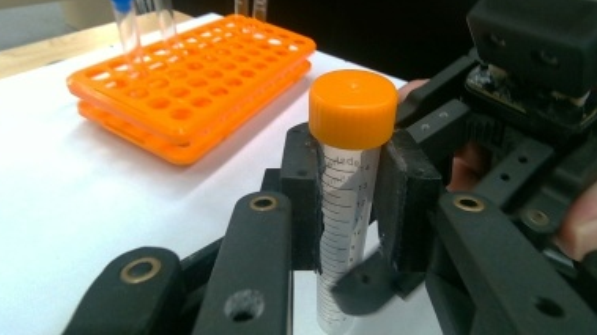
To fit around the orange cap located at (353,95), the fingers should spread 22mm.
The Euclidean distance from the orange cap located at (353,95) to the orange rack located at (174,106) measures 218mm.
